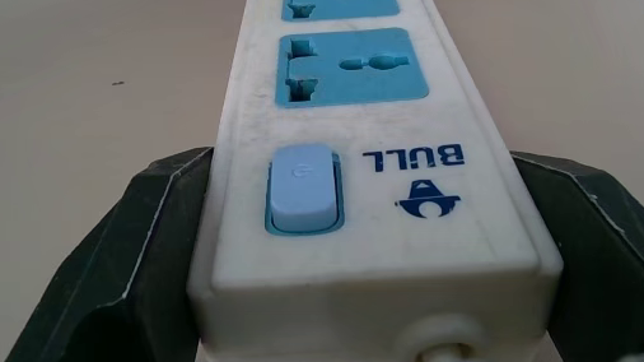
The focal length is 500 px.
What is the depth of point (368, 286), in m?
0.070
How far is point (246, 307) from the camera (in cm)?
7.2
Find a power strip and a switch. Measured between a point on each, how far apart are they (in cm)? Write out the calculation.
Power strip: pixel (372, 233), depth ≈ 7.5 cm
Switch: pixel (302, 175), depth ≈ 8.2 cm
Offset in the image plane ≈ 1.3 cm
Depth offset = 8.2 - 7.5 = 0.7 cm
Total distance = √(offset in the image plane² + depth offset²) = √(1.3² + 0.7²) = 1.5 cm
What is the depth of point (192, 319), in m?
0.072
